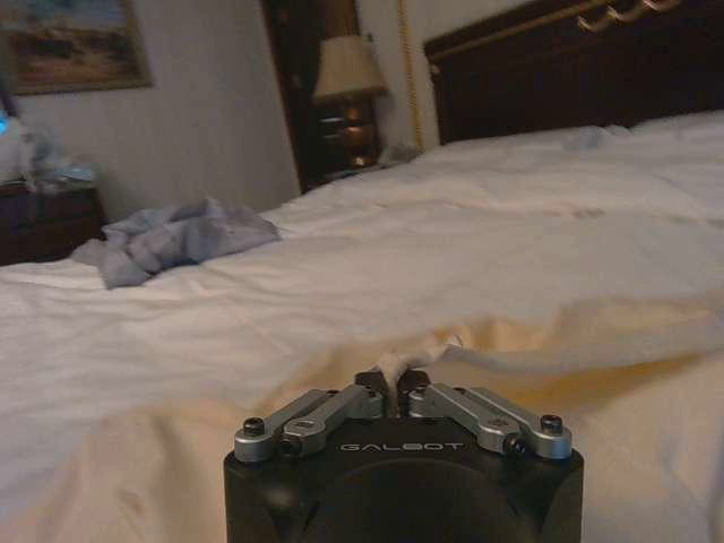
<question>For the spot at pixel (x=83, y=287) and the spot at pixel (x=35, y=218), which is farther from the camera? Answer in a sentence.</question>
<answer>I'd go with the spot at pixel (x=35, y=218).</answer>
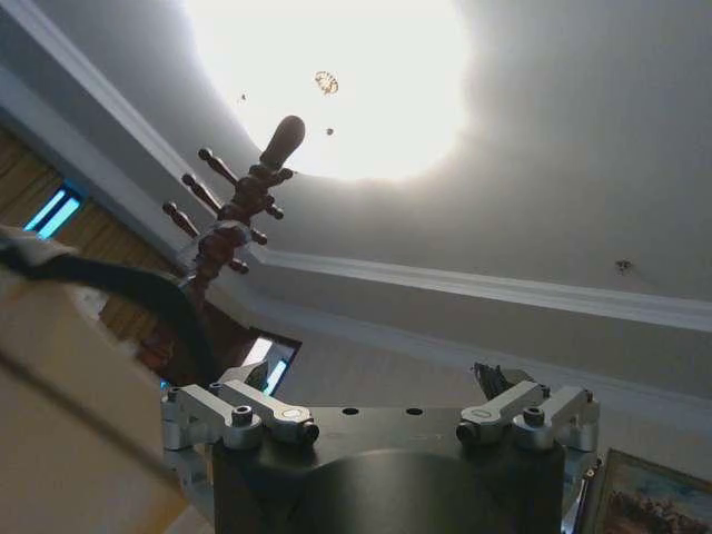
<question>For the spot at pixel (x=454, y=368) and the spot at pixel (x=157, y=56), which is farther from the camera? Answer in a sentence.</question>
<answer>I'd go with the spot at pixel (x=454, y=368).</answer>
